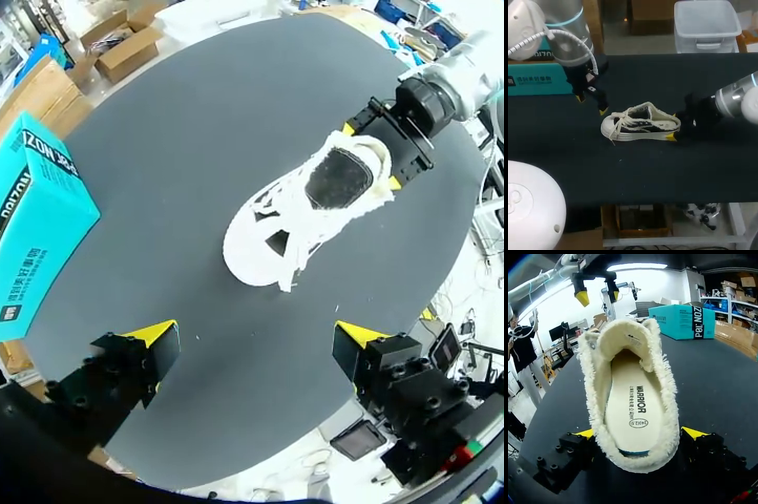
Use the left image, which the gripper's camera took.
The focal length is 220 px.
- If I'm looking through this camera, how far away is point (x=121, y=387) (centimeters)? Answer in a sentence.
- In this image, the depth of point (x=121, y=387) is roughly 5.6 centimeters.
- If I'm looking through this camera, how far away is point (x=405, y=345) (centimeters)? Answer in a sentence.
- In this image, the depth of point (x=405, y=345) is roughly 6.2 centimeters.
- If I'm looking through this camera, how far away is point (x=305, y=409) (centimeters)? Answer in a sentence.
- In this image, the depth of point (x=305, y=409) is roughly 25.5 centimeters.
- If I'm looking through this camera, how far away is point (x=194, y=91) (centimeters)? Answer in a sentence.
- In this image, the depth of point (x=194, y=91) is roughly 29.8 centimeters.
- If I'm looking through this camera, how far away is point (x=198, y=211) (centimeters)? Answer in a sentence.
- In this image, the depth of point (x=198, y=211) is roughly 27.8 centimeters.
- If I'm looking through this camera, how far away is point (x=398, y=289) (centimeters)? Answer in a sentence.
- In this image, the depth of point (x=398, y=289) is roughly 27.4 centimeters.
